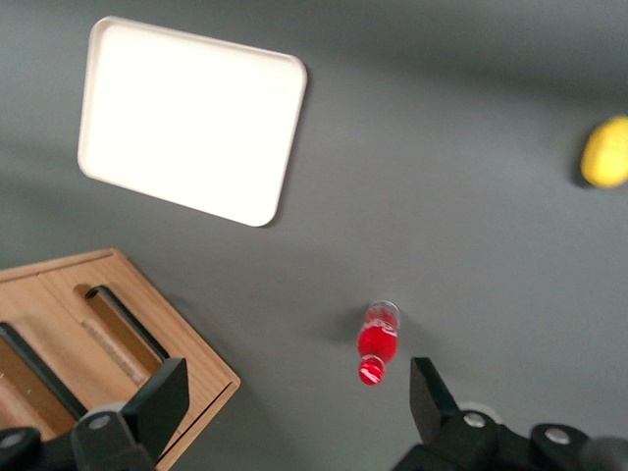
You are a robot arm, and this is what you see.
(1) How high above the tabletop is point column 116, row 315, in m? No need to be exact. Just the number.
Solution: 0.11
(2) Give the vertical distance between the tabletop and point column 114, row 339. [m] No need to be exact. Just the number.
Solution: 0.14
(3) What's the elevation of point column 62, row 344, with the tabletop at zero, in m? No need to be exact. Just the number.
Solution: 0.21
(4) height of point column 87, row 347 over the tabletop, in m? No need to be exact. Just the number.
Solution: 0.18
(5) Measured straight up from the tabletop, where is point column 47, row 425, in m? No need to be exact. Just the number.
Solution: 0.29
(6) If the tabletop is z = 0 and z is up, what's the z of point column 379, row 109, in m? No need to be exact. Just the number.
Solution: 0.00
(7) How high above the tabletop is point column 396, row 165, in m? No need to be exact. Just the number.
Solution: 0.00
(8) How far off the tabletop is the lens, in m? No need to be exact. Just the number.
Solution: 0.59
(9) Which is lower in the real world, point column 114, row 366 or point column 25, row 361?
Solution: point column 114, row 366
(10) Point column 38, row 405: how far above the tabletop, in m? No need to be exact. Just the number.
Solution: 0.29
